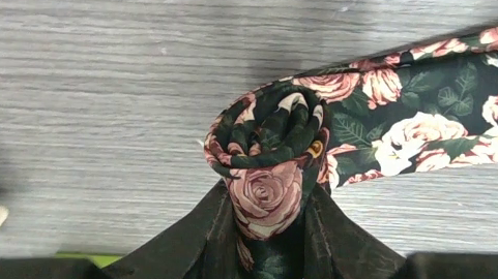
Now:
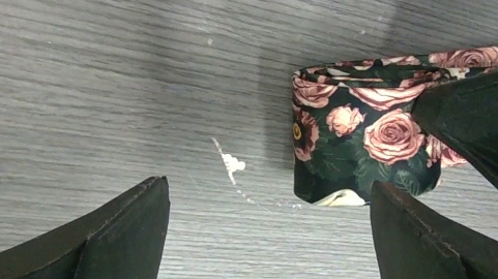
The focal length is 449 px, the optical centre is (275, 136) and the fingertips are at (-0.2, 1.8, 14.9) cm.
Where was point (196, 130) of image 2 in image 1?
[178, 134]
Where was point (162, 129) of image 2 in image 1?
[145, 136]
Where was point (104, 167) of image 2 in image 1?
[107, 171]
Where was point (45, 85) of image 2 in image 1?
[32, 110]
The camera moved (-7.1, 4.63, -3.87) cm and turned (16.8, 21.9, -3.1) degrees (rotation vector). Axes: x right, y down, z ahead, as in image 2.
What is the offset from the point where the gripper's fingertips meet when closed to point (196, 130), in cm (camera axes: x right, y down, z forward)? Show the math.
In image 1: (178, 134)
Lens distortion: small
Corrected for the turn = (178, 134) rotated by (-16.8, -21.9, 3.1) degrees = (-44, 271)
Shift in x = -44 - 196 = -240 px
Pixels from centre = -44 - 275 = -319 px
Depth = (focal length * move right - pixels from centre * move ahead) / shift = (449 * (-7.1) - (-319) * (-3.87)) / (-240) = (-3187.9 - 1234.53) / (-240) = -4422.43 / (-240) = 18.4 cm
Right of the camera = (x - centre x) * depth / focal length = (196 - 275) * 18.4 / 449 = -3.2 cm
Down from the camera = (y - centre y) * depth / focal length = (130 - 136) * 18.4 / 449 = -0.2 cm
From the fingertips = (right, down, depth) - fingertips = (-3.2, -0.2, 18.4) - (-0.2, 1.8, 14.9) = (-3.0, -2.0, 3.5) cm
Between the fingers? no
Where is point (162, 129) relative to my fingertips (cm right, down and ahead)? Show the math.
In image 1: (145, 136)
Lens distortion: small
Corrected for the turn = (145, 136) rotated by (-16.8, -21.9, 3.1) degrees = (-94, 274)
Shift in x = -94 - 162 = -256 px
Pixels from centre = -94 - 275 = -369 px
Depth = (focal length * move right - pixels from centre * move ahead) / shift = (449 * (-7.1) - (-369) * (-3.87)) / (-256) = (-3187.9 - 1428.03) / (-256) = -4615.93 / (-256) = 18.0 cm
Right of the camera = (x - centre x) * depth / focal length = (162 - 275) * 18.0 / 449 = -4.5 cm
Down from the camera = (y - centre y) * depth / focal length = (129 - 136) * 18.0 / 449 = -0.3 cm
From the fingertips = (right, down, depth) - fingertips = (-4.5, -0.3, 18.0) - (-0.2, 1.8, 14.9) = (-4.3, -2.1, 3.1) cm
Between the fingers? no
